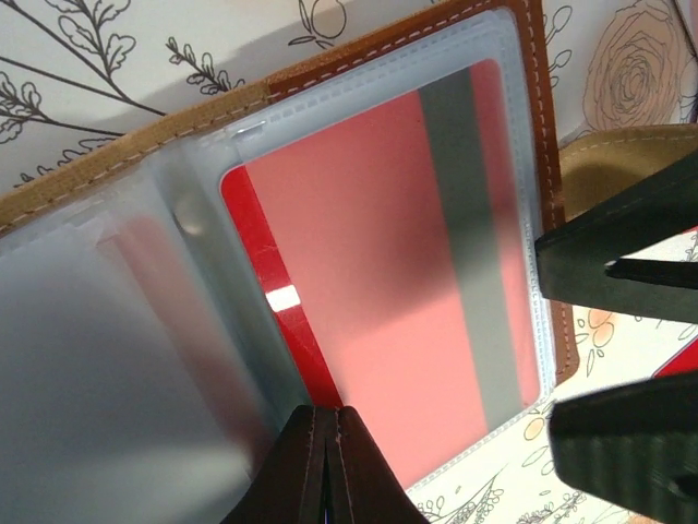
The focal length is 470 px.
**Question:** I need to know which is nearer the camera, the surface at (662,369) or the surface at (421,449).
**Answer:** The surface at (421,449)

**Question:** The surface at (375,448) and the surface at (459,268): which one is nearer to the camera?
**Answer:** The surface at (375,448)

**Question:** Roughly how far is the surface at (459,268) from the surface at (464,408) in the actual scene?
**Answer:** 36mm

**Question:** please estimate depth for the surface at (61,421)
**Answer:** 70mm

